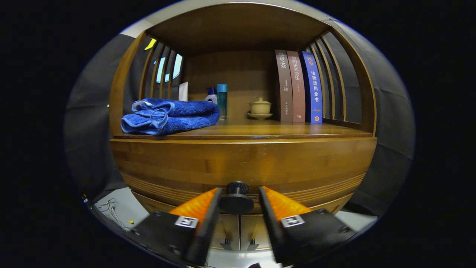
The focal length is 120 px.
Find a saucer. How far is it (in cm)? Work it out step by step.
Location: (260, 116)
Edge pixels: (249, 115), (269, 116)
Size in pixels = √((269 − 249)² + (116 − 115)²) = 20 px
True size ≈ 6.7 cm
Distance = focal length × true size / size in pixels = 120 × 6.7 / 20 = 40.2 cm
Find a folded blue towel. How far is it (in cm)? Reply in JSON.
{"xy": [171, 115], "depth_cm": 16.8}
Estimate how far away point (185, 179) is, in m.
0.144
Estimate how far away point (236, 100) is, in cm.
46.2
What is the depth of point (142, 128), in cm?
14.7
